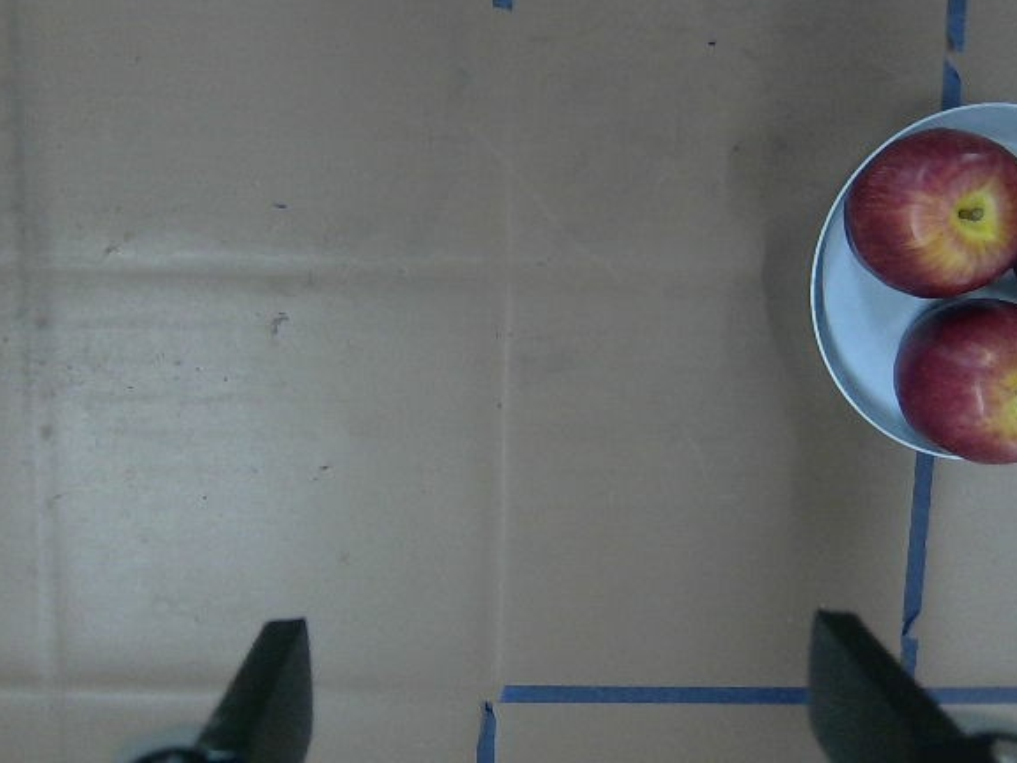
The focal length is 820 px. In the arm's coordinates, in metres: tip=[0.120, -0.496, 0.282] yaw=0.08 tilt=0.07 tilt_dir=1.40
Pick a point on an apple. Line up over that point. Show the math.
Apple: pixel (940, 211)
Spot straight below the gripper: (510, 423)
Offset right in the image ≈ 0.190 m
Offset up in the image ≈ 0.100 m
Image right, in the arm's axes = (cos(yaw), sin(yaw)) = (cos(0.08), sin(0.08)) = (0.997, 0.080)
Image up, in the arm's axes = (-sin(yaw), cos(yaw)) = (-0.080, 0.997)
Move = offset right × image right + offset up × image up = 0.190 × (0.997, 0.080) + 0.100 × (-0.080, 0.997) = (0.181, 0.115) m
Goal = tip + move = (0.120, -0.496) + (0.181, 0.115) = (0.301, -0.381) m
Distance to move = √(0.181² + 0.115²) = 0.214 m
Lined up already (within 0.02 m)? 0.214 ≥ 0.02, so no
